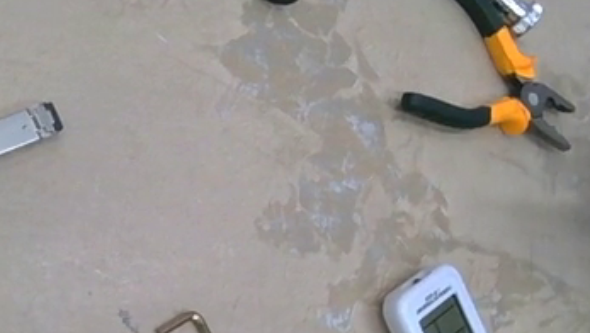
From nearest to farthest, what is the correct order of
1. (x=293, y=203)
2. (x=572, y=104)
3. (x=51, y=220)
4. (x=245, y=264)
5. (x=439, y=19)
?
(x=51, y=220), (x=245, y=264), (x=293, y=203), (x=439, y=19), (x=572, y=104)

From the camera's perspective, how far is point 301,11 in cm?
38.9

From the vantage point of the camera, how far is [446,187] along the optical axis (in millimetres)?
426

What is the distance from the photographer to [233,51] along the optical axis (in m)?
0.36

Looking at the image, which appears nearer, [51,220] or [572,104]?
[51,220]

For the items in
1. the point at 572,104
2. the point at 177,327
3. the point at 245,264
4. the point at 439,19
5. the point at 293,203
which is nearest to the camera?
the point at 177,327

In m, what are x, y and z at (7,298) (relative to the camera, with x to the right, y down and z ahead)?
(-0.113, 0.051, 0.270)

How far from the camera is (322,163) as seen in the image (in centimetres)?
37.6

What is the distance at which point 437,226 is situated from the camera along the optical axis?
415 mm

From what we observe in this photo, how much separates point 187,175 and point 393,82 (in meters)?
0.14

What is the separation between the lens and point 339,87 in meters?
0.39

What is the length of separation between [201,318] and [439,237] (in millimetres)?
156

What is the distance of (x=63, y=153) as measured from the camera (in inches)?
11.69

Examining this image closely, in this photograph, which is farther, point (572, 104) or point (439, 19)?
point (572, 104)

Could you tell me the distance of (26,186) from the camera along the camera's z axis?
28.4 centimetres

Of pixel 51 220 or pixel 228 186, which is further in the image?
pixel 228 186

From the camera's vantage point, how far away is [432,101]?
408 mm

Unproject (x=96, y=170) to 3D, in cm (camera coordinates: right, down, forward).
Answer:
(-8.5, 0.2, 30.4)

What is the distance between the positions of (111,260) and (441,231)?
0.639ft

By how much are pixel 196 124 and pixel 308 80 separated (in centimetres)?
7.2

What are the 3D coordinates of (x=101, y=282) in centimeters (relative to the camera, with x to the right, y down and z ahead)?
(-8.1, 4.9, 29.5)

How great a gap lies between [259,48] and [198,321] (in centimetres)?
13.8

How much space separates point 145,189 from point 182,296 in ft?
0.16
